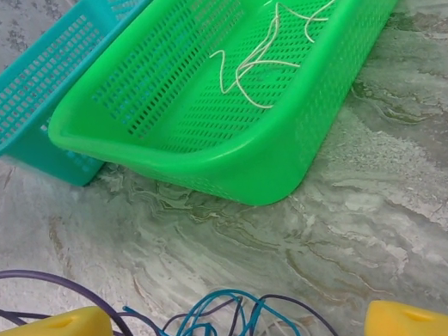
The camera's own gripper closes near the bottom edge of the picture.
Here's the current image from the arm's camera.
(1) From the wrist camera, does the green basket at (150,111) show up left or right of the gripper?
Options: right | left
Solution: left
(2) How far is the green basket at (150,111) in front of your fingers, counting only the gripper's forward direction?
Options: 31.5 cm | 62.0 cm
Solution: 31.5 cm
